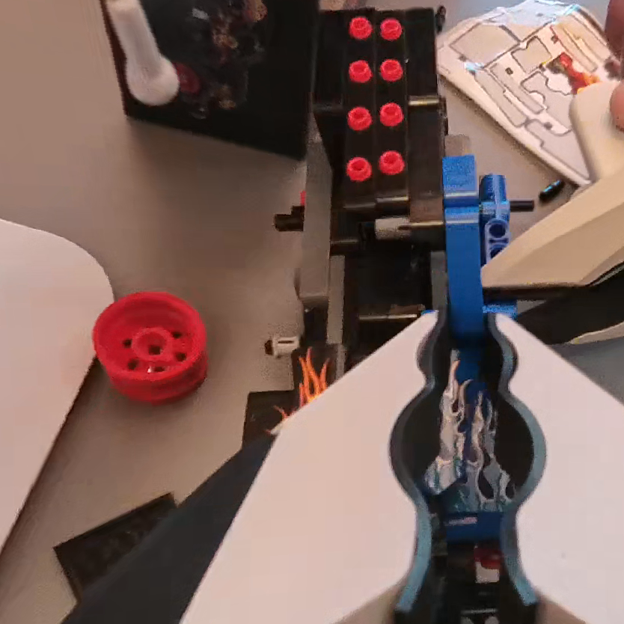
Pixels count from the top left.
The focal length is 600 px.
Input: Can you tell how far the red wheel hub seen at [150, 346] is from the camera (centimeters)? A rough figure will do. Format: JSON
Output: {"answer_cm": 22}
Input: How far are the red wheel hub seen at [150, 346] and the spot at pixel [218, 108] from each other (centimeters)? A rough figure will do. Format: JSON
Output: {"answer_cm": 10}
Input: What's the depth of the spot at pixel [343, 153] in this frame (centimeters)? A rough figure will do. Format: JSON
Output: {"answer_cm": 17}
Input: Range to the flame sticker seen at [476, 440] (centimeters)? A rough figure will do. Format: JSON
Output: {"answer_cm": 14}
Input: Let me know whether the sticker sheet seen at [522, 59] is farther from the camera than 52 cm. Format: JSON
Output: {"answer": false}
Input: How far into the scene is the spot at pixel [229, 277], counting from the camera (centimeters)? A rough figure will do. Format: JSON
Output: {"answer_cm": 24}
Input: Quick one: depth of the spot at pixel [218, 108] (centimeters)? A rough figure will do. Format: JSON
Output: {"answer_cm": 26}
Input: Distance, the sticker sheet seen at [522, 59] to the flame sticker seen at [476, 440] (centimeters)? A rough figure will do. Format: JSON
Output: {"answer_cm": 26}
